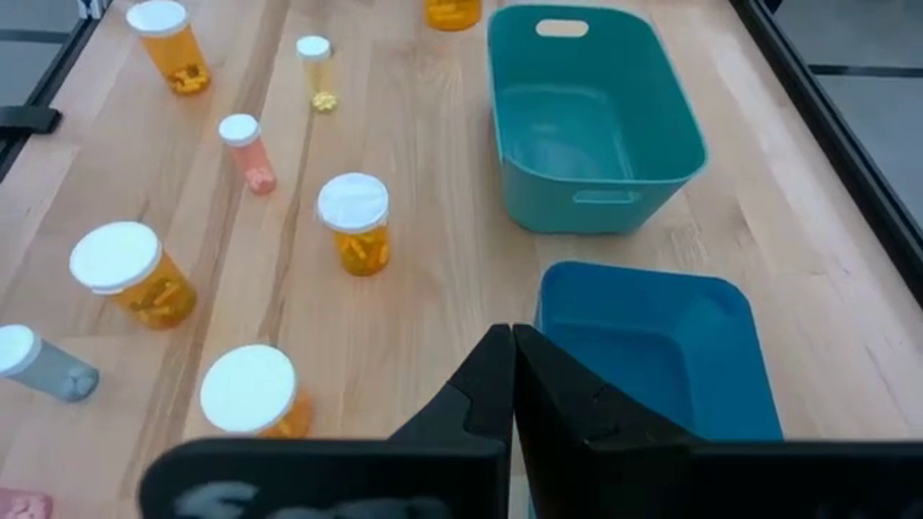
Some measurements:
Rejecting the object shown higher in the frame, which of the white cap at (x=117, y=253) or the bottle at (x=36, y=365) would be chosen?
[1] the white cap
[2] the bottle
=> 2
A vertical line starts at the photo's centre and slides sideways. To reach a side edge without ever crossing the white cap at (x=117, y=253), which way should it slide, left or right?
[1] left
[2] right
=> 2
After a pan to centre the teal bin at (x=600, y=144) that stops halfway, on which side of centre does the teal bin at (x=600, y=144) remain, right or left?
[1] right
[2] left
=> 1
